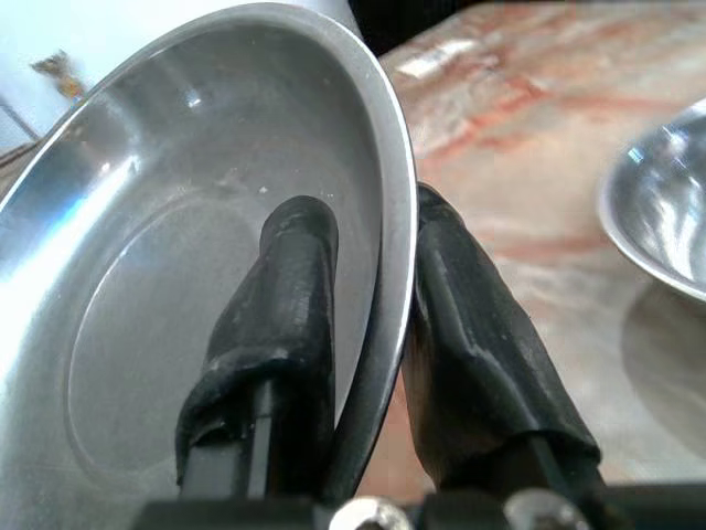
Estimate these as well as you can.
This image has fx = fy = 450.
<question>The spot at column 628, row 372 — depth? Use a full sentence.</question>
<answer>Along the camera's viewing axis, the spot at column 628, row 372 is 15.3 cm out.</answer>
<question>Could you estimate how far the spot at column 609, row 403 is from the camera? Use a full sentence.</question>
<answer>In this image, the depth of the spot at column 609, row 403 is roughly 14.7 cm.</answer>
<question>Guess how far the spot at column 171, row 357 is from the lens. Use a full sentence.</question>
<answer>Relative to the camera, the spot at column 171, row 357 sits at a depth of 13.9 cm.</answer>
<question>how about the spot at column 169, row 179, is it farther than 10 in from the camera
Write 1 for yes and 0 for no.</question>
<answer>0</answer>
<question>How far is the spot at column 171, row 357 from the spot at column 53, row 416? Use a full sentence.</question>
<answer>The real-world distance between the spot at column 171, row 357 and the spot at column 53, row 416 is approximately 5.5 cm.</answer>
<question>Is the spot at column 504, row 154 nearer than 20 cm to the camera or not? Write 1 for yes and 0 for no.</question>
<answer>0</answer>
